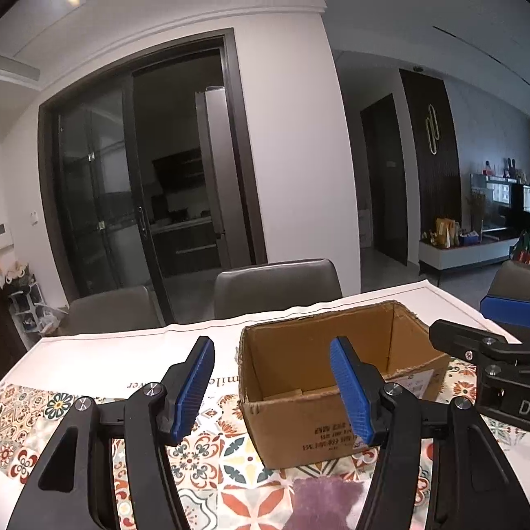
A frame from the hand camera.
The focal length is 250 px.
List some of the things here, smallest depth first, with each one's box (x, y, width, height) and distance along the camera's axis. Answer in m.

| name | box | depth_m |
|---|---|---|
| brown cardboard box | [239, 301, 211, 168] | 0.208 |
| dark gray chair | [56, 286, 105, 50] | 0.707 |
| dark gray chair | [214, 259, 128, 60] | 0.726 |
| gray refrigerator | [195, 86, 56, 183] | 1.427 |
| dark glass sliding door | [56, 77, 116, 246] | 1.476 |
| gold wall decoration | [425, 104, 15, 51] | 1.849 |
| dark wooden door | [400, 70, 62, 162] | 2.045 |
| dark wooden door | [361, 95, 47, 170] | 2.719 |
| dark glass sliding door | [126, 49, 126, 275] | 3.101 |

